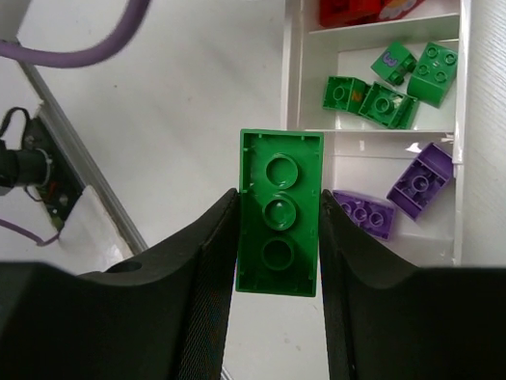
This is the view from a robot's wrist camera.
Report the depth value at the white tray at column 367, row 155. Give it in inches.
14.7 in.
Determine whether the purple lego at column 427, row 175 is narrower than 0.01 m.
No.
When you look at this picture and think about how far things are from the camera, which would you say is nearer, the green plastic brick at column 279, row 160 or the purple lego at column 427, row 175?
The green plastic brick.
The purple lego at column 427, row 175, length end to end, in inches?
2.4 in.
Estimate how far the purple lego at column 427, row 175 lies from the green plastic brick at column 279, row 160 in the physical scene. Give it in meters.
0.199 m.
